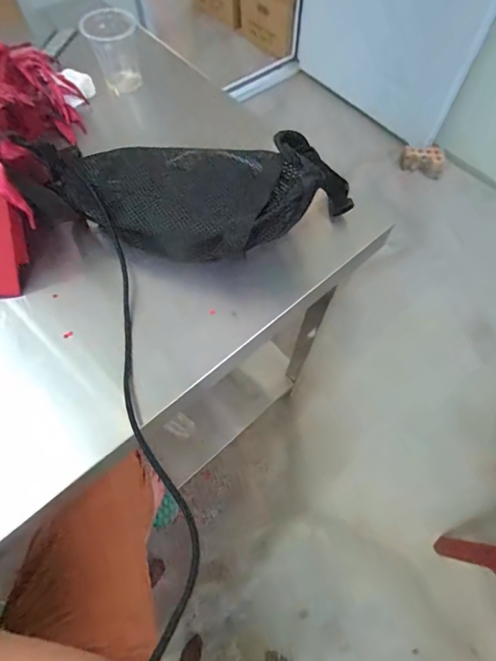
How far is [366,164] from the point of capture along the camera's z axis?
4.874 feet

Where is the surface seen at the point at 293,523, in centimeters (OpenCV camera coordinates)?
(12.9, 53.9, 101.7)

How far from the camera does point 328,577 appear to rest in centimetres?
95.9

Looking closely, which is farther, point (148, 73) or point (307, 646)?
point (307, 646)

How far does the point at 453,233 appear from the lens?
126.8 cm

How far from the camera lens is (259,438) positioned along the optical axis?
1.078 m

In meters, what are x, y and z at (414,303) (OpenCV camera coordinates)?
(0.631, -0.101, 1.383)

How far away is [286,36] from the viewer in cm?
206.0

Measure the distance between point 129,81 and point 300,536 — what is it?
1084mm

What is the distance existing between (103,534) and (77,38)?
29.37 inches

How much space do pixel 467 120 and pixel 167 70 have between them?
56.24 inches

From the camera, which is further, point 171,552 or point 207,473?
point 207,473

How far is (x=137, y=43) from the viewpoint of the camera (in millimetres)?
543

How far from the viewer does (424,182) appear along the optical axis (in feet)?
4.956

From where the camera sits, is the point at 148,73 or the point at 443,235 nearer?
the point at 148,73

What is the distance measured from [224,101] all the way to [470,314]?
42.69 inches

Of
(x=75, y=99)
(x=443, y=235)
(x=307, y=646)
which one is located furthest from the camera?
(x=443, y=235)

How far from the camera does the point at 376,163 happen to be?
4.888ft

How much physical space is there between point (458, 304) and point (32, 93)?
1.327m

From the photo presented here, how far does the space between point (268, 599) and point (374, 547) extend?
0.308m

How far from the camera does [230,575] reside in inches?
38.42

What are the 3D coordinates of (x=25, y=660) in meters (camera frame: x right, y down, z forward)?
(-0.164, 0.245, 0.275)

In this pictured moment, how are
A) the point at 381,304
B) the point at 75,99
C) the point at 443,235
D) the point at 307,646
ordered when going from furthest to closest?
1. the point at 381,304
2. the point at 443,235
3. the point at 307,646
4. the point at 75,99
